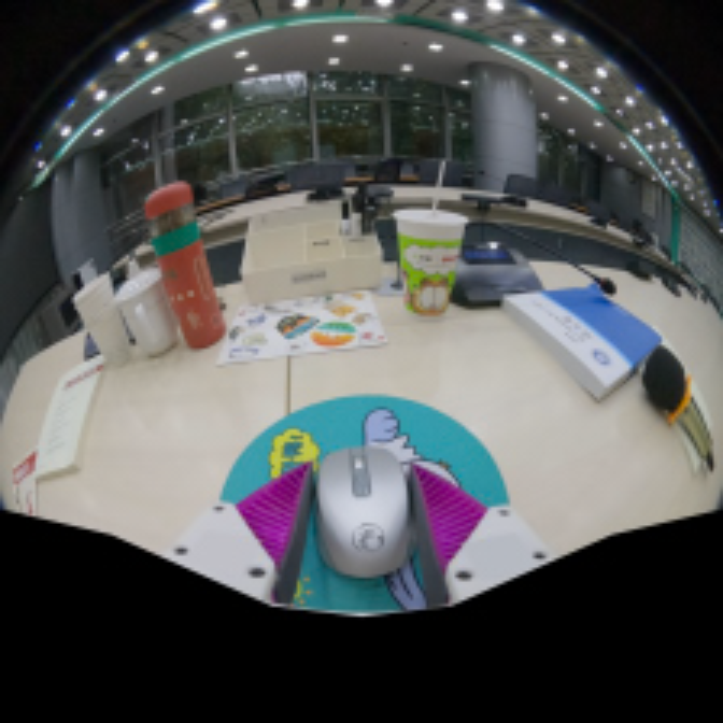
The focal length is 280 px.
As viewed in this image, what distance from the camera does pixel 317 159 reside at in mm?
3992

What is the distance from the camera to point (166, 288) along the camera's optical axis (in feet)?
0.940

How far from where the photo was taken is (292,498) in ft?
0.399

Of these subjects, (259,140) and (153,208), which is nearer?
(153,208)

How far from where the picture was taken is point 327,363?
1.020ft

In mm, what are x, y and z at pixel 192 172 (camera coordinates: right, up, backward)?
(-2931, 3240, -3319)

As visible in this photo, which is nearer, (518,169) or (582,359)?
(582,359)

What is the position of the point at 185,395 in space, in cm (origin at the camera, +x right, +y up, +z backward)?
(-20.3, -4.0, -27.7)

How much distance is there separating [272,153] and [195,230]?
16.289 ft

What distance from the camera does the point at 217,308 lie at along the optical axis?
13.56 inches

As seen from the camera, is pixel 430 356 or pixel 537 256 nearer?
pixel 430 356

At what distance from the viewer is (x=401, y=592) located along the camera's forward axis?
0.130m

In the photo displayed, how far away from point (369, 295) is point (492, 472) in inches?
12.50

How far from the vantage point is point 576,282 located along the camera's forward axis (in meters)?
0.495

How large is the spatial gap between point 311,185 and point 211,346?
2.361 metres

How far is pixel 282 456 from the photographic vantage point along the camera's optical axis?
21.6 cm

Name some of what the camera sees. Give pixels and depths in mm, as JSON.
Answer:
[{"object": "teal round mat", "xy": [453, 437], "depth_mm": 223}, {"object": "tabletop", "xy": [550, 437], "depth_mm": 213}]
